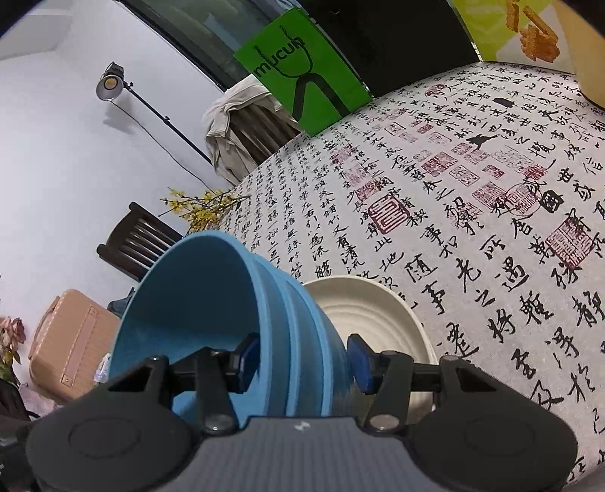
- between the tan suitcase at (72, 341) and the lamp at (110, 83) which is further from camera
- the lamp
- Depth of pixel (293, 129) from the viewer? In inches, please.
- roughly 49.5 in
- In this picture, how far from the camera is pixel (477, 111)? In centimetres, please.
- roughly 28.3 cm
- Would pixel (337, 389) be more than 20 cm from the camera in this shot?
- no
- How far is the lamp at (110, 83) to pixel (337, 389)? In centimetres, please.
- roughly 206.8 cm
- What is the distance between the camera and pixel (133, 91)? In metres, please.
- roughly 1.325 m
